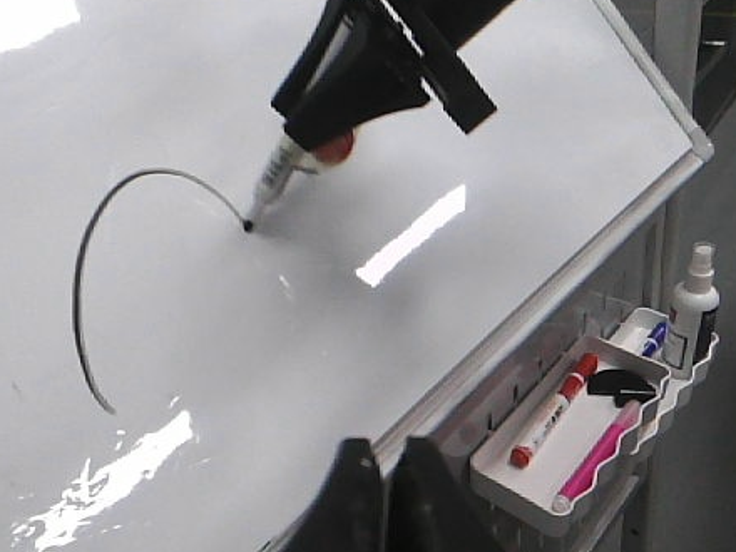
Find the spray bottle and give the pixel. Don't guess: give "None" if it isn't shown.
column 695, row 298

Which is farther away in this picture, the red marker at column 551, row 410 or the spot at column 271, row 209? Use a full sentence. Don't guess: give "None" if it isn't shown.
From the camera's viewpoint, the farther of the red marker at column 551, row 410 and the spot at column 271, row 209 is the red marker at column 551, row 410.

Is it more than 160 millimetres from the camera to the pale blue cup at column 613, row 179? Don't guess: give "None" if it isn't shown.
None

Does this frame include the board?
Yep

